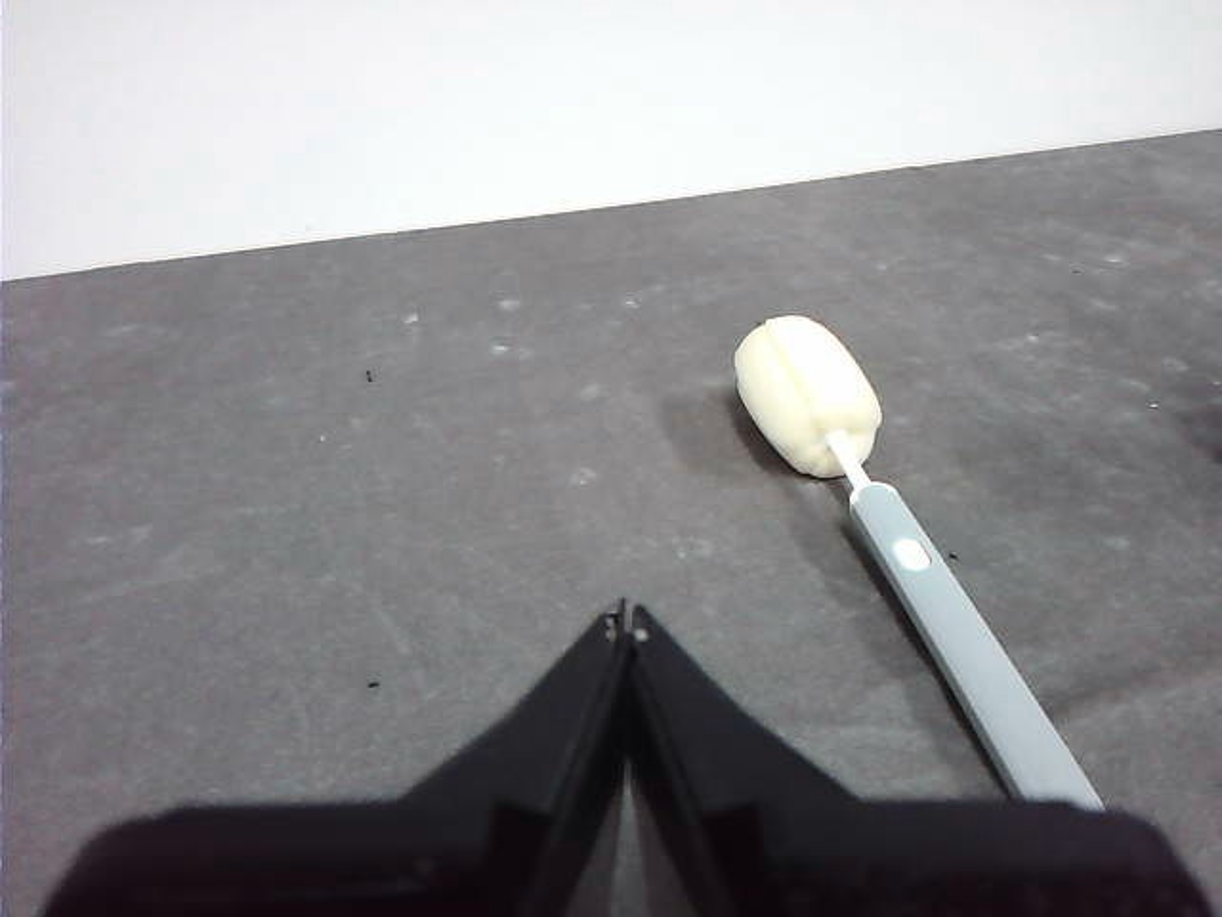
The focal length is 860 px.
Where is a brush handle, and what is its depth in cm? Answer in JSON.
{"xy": [1037, 765], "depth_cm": 23.9}
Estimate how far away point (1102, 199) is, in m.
0.710
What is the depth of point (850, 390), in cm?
37.5
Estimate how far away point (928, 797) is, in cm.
24.3
